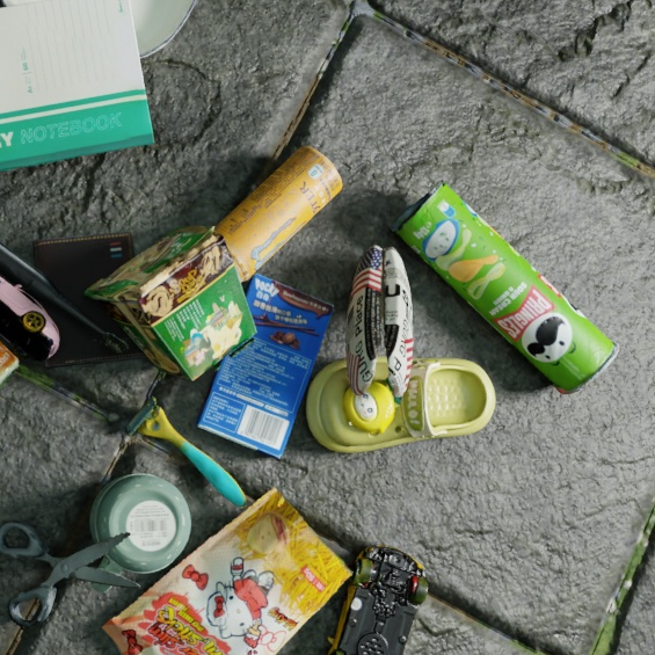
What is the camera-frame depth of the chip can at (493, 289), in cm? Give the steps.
Opposite edges: (416, 204), (595, 375)
Actual span parallel to the image plane ≈ 24.2 cm
Span in the image = √((595 − 416)² + (375 − 204)²) = 248 px
Focal length ≈ 1060 px
Distance from the camera = focal length × actual span / span in the image = 1060 × 24.2 / 248 = 103.4 cm
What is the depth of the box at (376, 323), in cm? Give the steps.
Opposite edges: (372, 246), (366, 396)
Actual span parallel to the image plane ≈ 13.9 cm
Span in the image = √((372 − 366)² + (396 − 246)²) = 150 px
Distance from the camera = focal length × actual span / span in the image = 1060 × 13.9 / 150 = 98.2 cm
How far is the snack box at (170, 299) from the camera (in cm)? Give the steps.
Opposite edges: (115, 319), (226, 244)
Actual span parallel to the image plane ≈ 12.2 cm
Span in the image = √((226 − 115)² + (319 − 244)²) = 134 px
Distance from the camera = focal length × actual span / span in the image = 1060 × 12.2 / 134 = 96.5 cm
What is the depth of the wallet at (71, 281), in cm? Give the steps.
Opposite edges: (81, 236), (94, 362)
Actual span parallel to the image plane ≈ 12.0 cm
Span in the image = √((94 − 81)² + (362 − 236)²) = 127 px
Distance from the camera = focal length × actual span / span in the image = 1060 × 12.0 / 127 = 100.2 cm
